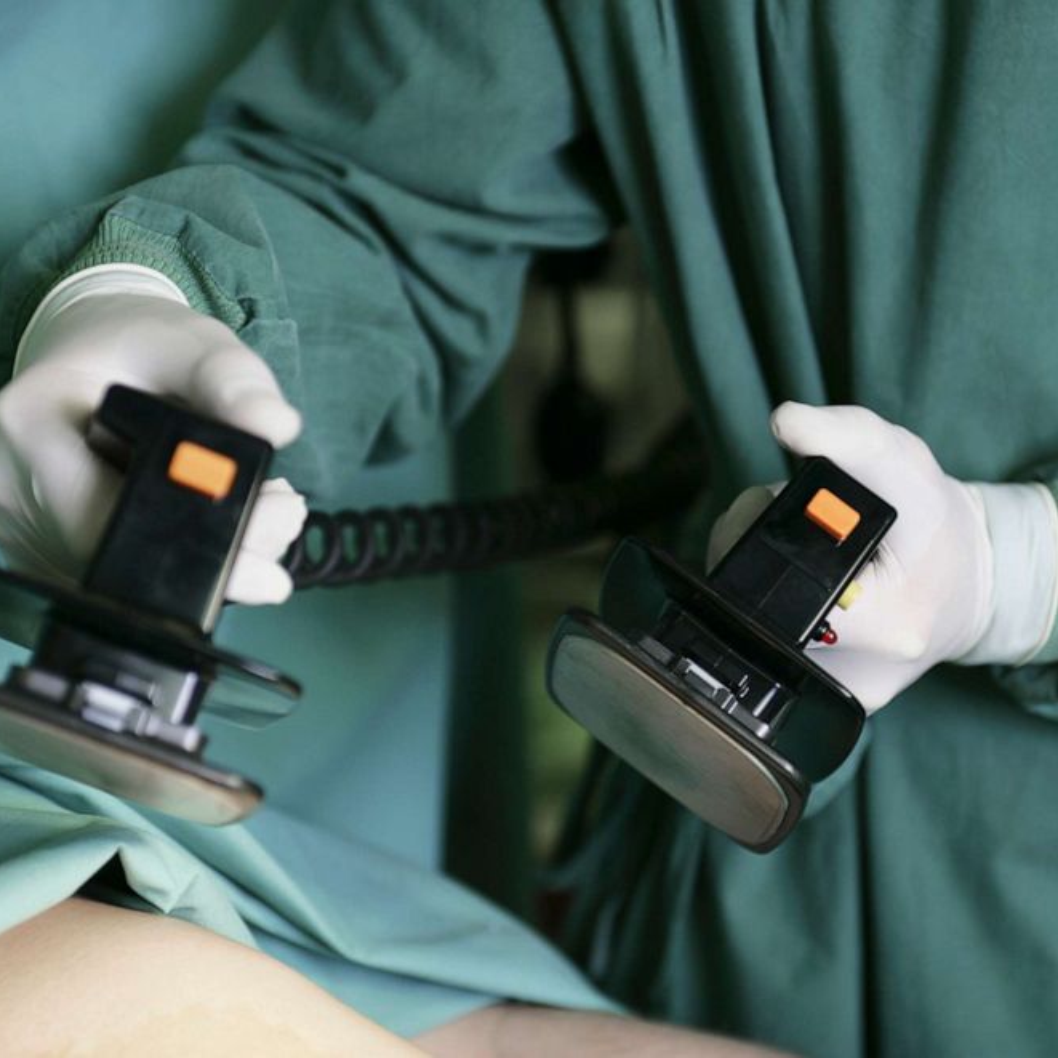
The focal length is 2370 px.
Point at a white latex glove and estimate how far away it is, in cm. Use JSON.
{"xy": [925, 557], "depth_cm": 82.0}
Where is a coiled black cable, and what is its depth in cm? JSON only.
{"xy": [495, 522], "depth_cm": 108.8}
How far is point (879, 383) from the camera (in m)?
0.926
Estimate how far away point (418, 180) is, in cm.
96.4
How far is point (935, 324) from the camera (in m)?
0.907
